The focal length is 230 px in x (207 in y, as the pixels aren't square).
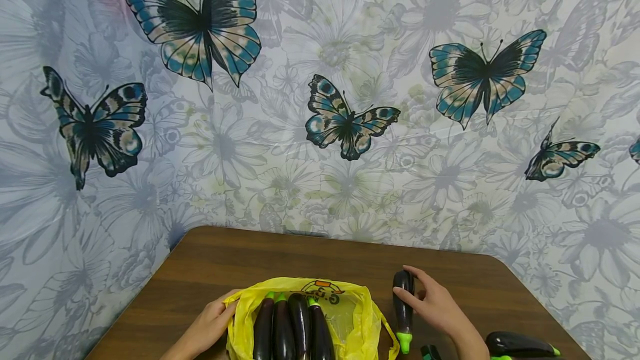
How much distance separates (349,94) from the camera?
21.08 inches

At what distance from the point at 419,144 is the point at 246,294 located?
0.538 m

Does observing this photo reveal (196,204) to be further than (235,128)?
Yes

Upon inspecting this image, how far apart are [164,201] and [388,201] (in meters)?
0.594

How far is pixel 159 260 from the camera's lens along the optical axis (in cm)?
55.9

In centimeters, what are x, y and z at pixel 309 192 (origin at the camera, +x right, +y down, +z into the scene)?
(-3.3, 4.2, 69.0)

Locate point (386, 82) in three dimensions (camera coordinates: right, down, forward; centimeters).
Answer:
(14.8, -24.4, 52.2)

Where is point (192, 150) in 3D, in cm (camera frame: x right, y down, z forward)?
(-33.2, -8.4, 59.6)

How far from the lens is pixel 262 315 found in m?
0.469

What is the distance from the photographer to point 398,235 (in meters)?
0.733

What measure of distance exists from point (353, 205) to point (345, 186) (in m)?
0.087

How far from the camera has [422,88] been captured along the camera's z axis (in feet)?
1.728

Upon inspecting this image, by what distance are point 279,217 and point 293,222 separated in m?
0.060

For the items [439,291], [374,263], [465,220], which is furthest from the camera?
[465,220]

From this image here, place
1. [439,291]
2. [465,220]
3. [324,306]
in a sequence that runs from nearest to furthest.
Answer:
[439,291]
[324,306]
[465,220]

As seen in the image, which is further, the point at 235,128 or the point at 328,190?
the point at 328,190

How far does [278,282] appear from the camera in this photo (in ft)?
1.576

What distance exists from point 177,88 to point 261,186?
314 millimetres

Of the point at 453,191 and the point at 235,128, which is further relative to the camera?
the point at 453,191

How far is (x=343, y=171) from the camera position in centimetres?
62.2

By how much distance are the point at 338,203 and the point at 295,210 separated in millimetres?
141

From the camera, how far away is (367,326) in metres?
0.454

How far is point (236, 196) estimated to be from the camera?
654mm
